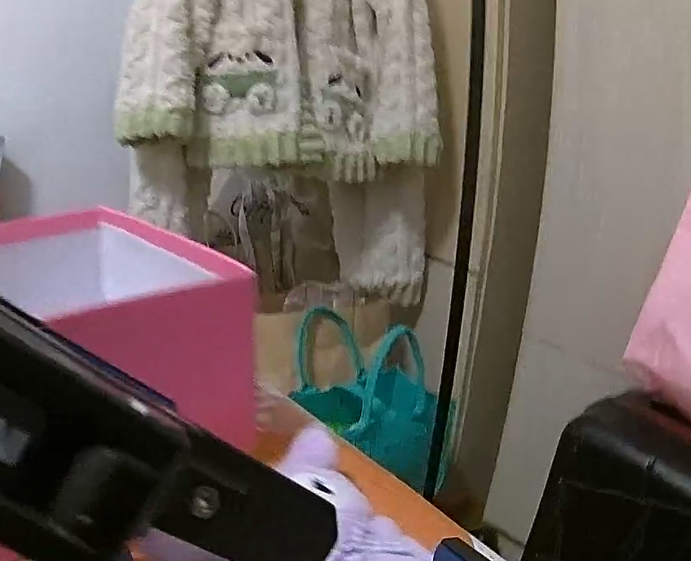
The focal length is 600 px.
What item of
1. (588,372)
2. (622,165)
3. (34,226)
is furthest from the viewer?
(588,372)

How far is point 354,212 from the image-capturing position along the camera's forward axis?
1.188 m

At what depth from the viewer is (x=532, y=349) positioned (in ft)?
3.075

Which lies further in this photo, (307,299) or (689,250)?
(307,299)

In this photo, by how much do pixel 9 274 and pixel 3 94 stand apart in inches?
45.11

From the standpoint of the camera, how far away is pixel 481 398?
1.159 meters

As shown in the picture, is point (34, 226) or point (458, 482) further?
point (458, 482)

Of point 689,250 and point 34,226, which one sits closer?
point 34,226

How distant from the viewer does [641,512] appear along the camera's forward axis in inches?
23.05

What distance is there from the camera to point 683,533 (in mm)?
544

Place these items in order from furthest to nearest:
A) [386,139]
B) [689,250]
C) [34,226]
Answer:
[386,139], [689,250], [34,226]

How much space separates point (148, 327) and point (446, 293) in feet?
3.357

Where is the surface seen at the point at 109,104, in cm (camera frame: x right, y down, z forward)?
(-56.8, -46.7, 141.1)

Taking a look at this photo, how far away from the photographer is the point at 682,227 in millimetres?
668

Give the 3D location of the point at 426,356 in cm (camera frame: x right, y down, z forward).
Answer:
(17.4, 15.9, 129.0)

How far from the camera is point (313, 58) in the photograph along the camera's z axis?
96.8 centimetres

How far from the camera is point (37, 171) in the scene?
4.433 feet

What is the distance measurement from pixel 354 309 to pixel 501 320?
0.293 metres

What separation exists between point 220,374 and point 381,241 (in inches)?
36.95

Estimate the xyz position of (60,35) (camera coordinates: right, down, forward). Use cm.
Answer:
(-65.8, -63.5, 129.1)

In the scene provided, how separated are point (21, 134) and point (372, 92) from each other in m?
0.851

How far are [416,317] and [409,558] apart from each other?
3.548 ft

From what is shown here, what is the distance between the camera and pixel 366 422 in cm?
89.7
